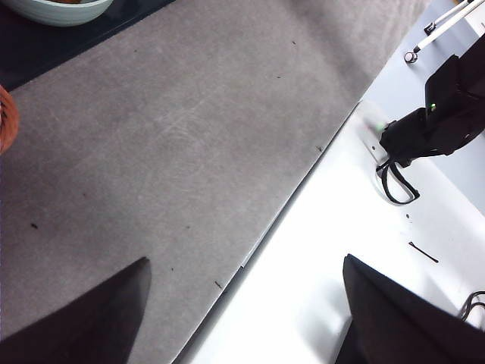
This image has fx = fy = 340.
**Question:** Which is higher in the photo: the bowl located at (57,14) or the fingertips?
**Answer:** The bowl located at (57,14)

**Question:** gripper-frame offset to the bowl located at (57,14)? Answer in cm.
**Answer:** Left 15.6 cm / up 10.1 cm / forward 20.5 cm

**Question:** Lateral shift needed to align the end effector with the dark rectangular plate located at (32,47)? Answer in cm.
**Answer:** Left 19.0 cm

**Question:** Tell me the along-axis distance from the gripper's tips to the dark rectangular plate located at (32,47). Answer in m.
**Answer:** 0.220 m

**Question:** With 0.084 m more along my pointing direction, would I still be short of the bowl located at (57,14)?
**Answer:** Yes

